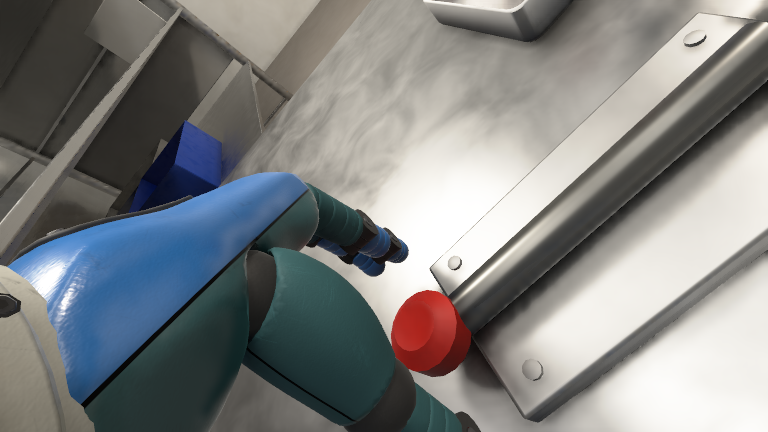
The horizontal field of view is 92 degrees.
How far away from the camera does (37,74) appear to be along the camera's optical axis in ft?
8.385

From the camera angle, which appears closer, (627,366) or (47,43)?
(627,366)

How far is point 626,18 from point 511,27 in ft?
0.226

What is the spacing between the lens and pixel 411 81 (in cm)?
34.9

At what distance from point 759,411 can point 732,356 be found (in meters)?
0.016

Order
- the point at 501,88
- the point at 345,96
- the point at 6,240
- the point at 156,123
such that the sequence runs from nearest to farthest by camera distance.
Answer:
the point at 501,88, the point at 345,96, the point at 6,240, the point at 156,123

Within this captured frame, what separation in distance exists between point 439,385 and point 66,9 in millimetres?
3379

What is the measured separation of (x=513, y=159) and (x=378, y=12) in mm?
369

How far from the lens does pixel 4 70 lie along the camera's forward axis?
2.372 metres

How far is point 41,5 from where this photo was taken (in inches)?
88.27

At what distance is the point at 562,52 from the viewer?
237mm

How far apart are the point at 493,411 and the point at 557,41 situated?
0.740 feet

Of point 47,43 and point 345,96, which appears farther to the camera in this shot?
point 47,43

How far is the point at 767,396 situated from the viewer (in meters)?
0.113

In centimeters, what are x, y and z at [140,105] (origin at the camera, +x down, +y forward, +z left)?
(-84.8, 285.9, 186.9)

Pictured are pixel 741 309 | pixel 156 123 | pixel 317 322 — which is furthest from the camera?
pixel 156 123

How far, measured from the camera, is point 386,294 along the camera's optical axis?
0.241m

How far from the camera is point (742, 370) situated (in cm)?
11.9

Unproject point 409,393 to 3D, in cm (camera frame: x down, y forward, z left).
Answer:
(4.7, 9.8, -0.7)

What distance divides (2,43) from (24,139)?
940 millimetres

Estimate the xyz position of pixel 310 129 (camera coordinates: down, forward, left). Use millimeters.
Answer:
(-107, 462, 91)

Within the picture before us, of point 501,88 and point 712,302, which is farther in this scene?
point 501,88

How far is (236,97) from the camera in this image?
250.8 cm
